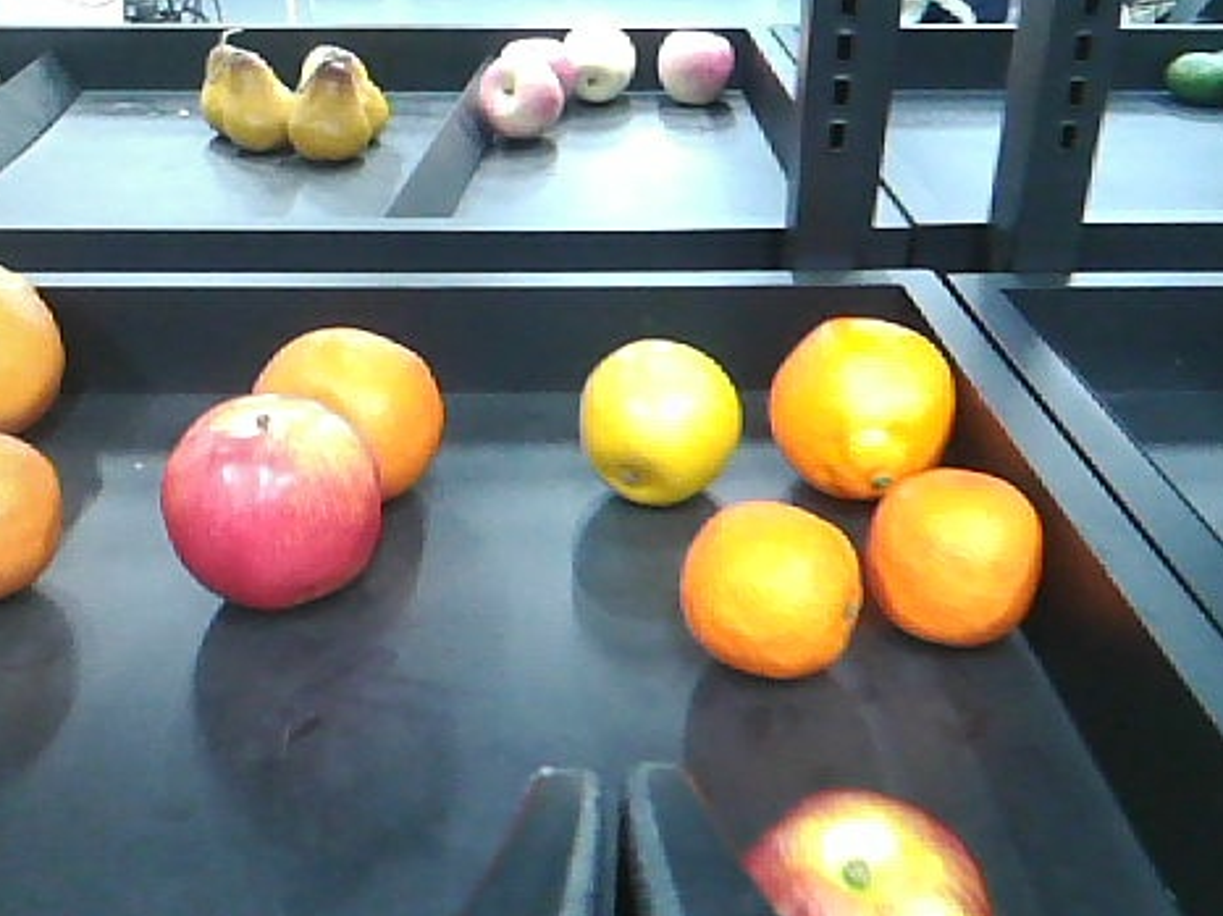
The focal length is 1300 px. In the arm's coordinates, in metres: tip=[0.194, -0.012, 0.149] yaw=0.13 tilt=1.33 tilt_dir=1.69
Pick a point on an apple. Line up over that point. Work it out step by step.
Apple: at (269, 489)
Where the gripper would land: (606, 869)
Gap right in the picture ≈ -0.121 m
Gap up in the picture ≈ 0.370 m
Picture right, in the arm's axes = (cos(yaw), sin(yaw)) = (cos(0.13), sin(0.13)) = (0.992, 0.130)
Picture up, in the arm's axes = (-sin(yaw), cos(yaw)) = (-0.130, 0.992)
Move = gap right · picture right + gap up · picture up = -0.121 · (0.992, 0.130) + 0.370 · (-0.130, 0.992) = (-0.168, 0.351) m
Target = tip + move = (0.194, -0.012) + (-0.168, 0.351) = (0.026, 0.339) m
Distance to move = √((-0.168)² + 0.351²) = 0.389 m
Lined up already (within 0.02 m)? 0.389 ≥ 0.02, so no
